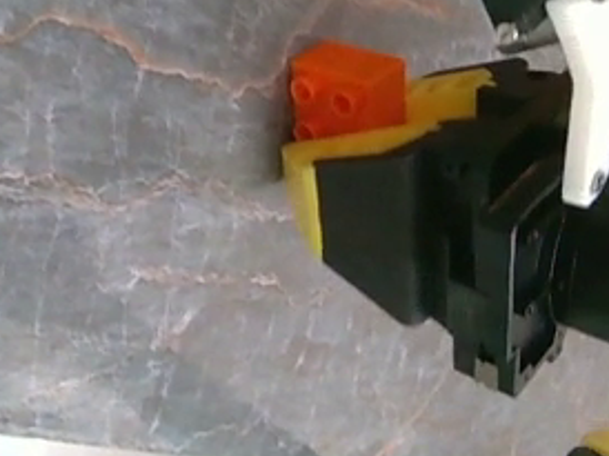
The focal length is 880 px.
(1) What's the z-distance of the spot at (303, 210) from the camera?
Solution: Approximately 28 centimetres
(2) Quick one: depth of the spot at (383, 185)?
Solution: Approximately 25 centimetres
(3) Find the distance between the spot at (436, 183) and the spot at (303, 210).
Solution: Approximately 5 centimetres
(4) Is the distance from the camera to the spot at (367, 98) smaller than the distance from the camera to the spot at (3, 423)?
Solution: No
